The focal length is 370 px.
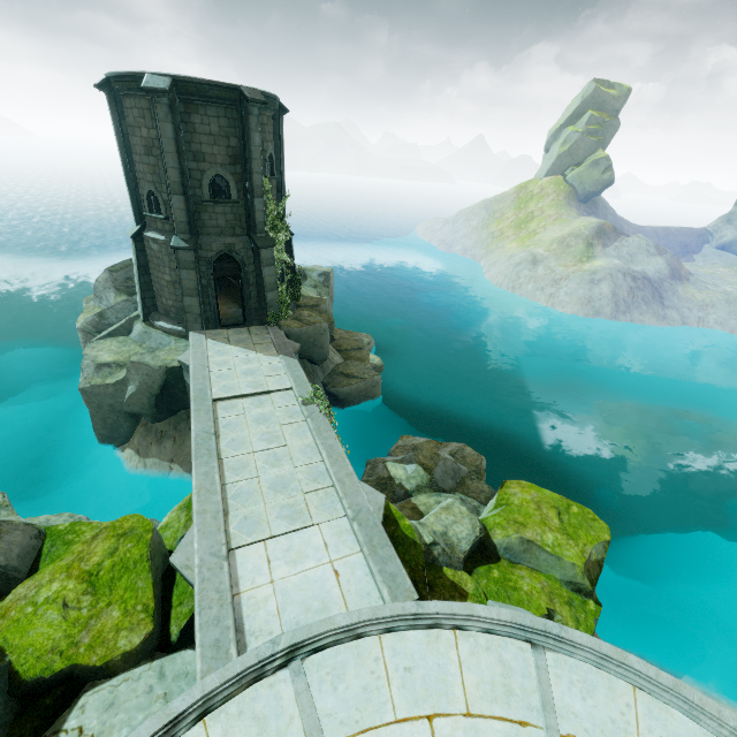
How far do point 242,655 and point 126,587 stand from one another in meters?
3.22

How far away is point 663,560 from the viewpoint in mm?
17047

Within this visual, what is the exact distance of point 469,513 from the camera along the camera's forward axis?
12.3 meters

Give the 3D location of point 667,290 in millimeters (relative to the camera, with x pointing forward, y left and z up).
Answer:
(41375, -33553, 8728)

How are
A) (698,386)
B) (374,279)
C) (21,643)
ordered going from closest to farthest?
(21,643)
(698,386)
(374,279)

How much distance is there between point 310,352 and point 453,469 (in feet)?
30.1

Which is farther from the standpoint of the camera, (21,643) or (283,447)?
(283,447)

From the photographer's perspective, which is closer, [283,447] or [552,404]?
[283,447]

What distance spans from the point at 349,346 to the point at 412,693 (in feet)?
69.9

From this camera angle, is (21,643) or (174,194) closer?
(21,643)

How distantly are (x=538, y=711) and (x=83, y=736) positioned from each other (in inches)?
293

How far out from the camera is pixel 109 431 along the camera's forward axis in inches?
682

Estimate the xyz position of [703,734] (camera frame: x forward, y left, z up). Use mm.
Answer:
(6125, -5560, -6077)

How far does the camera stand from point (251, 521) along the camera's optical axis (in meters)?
8.99

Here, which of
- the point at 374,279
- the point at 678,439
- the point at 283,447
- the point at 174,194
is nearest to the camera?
the point at 283,447

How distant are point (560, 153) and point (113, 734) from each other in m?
74.9

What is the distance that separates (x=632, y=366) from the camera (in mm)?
34594

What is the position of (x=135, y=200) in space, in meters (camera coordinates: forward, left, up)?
(16.39, 10.37, 7.45)

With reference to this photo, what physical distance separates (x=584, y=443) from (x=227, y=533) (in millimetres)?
31878

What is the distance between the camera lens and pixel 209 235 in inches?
642

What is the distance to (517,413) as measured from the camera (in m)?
34.6

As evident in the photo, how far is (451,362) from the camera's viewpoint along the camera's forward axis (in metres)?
40.7

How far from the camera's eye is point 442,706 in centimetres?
618
